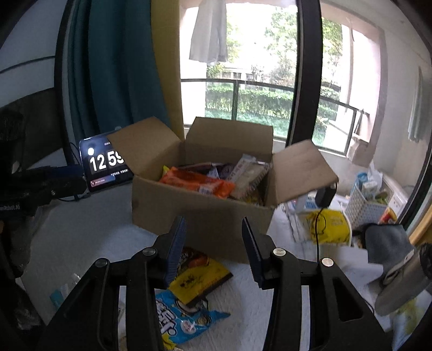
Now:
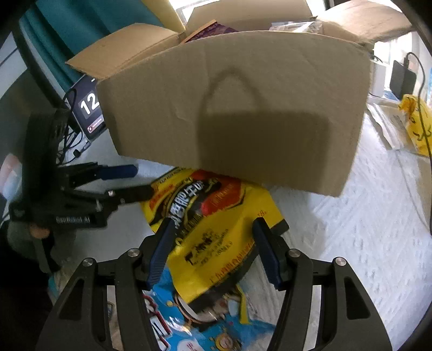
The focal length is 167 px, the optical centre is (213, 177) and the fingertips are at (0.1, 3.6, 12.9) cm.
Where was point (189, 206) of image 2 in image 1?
[182, 263]
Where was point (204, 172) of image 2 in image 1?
[188, 247]
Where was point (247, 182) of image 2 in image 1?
[210, 257]
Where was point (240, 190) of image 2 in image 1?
[208, 258]
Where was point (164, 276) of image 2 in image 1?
[169, 294]
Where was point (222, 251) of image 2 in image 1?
[200, 282]
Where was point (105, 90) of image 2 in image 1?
[136, 186]
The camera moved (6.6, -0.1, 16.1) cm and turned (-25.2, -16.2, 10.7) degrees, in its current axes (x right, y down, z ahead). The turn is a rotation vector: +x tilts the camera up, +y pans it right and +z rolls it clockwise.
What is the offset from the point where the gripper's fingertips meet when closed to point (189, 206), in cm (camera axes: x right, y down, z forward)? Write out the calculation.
Match in image 1: (182, 263)
Lens distortion: significant, but it mostly cancels in the depth
With the camera's turn undone = (182, 263) rotated by (25.2, 16.2, -10.7) degrees = (239, 182)
Parallax in x = 239 - 189 = 50 px
Pixels from centre = 239 - 213 = 26 px
Depth = (focal length × move right - pixels from centre × move ahead) / parallax = (167 × 6.6 - 26 × 16.1) / 50 = (1102.2 - 418.6) / 50 = 683.6 / 50 = 13.7 cm
Right of the camera = (x - centre x) × depth / focal length = (189 - 213) × 13.7 / 167 = -2.0 cm
Down from the camera = (y - centre y) × depth / focal length = (206 - 177) × 13.7 / 167 = 2.4 cm
Offset = (right, down, depth) - fingertips = (-2.0, 2.4, 13.7) - (0.1, 3.6, 12.9) = (-2.1, -1.2, 0.8) cm
Is that point where the fingertips would close? maybe
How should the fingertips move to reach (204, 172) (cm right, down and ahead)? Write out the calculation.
Match in image 1: (188, 247)
Lens distortion: small
With the camera's turn undone = (188, 247) rotated by (25.2, 16.2, -10.7) degrees = (242, 169)
Parallax in x = 242 - 204 = 38 px
Pixels from centre = 242 - 213 = 29 px
Depth = (focal length × move right - pixels from centre × move ahead) / parallax = (167 × 6.6 - 29 × 16.1) / 38 = (1102.2 - 466.9) / 38 = 635.3 / 38 = 16.7 cm
Right of the camera = (x - centre x) × depth / focal length = (204 - 213) × 16.7 / 167 = -0.9 cm
Down from the camera = (y - centre y) × depth / focal length = (172 - 177) × 16.7 / 167 = -0.5 cm
Offset = (right, down, depth) - fingertips = (-0.9, -0.5, 16.7) - (0.1, 3.6, 12.9) = (-1.0, -4.1, 3.8) cm
Is that point where the fingertips would close? no
